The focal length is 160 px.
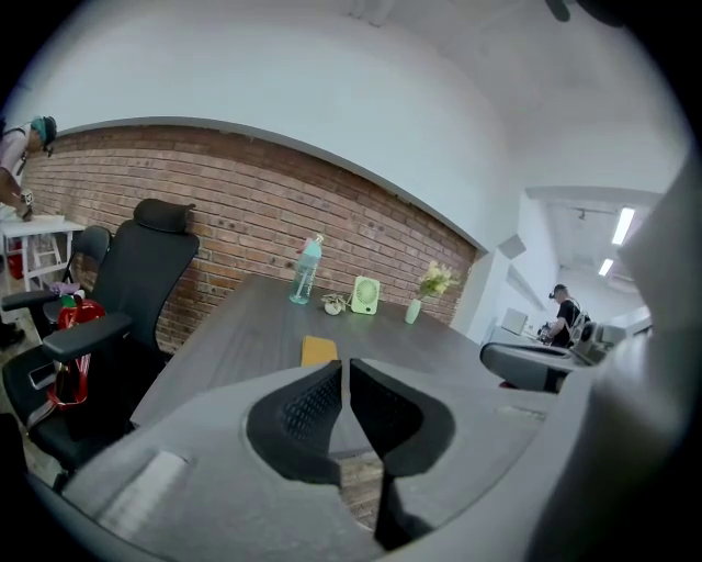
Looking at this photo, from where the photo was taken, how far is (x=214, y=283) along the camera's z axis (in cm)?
73.3

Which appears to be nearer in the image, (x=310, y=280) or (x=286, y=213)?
(x=310, y=280)

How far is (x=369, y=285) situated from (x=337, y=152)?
2.146 ft

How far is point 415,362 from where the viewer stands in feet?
1.47

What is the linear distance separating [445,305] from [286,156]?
1616 millimetres

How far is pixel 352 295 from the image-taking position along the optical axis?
28.82 inches

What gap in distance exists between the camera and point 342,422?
211mm

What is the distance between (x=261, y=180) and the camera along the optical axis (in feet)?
2.30

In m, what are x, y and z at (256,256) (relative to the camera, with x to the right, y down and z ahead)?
(-0.478, -0.115, 0.782)

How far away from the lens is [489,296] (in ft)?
4.21

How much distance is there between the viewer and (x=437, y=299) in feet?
4.25

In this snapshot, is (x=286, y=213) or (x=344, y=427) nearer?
(x=344, y=427)

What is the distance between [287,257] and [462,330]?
157.1 cm

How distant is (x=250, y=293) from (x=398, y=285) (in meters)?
0.91

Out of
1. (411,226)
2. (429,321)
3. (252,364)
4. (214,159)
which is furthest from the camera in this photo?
(411,226)

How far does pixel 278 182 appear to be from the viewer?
73.2cm

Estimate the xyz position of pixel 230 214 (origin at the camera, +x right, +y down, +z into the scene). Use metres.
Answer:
(-0.588, -0.319, 0.692)

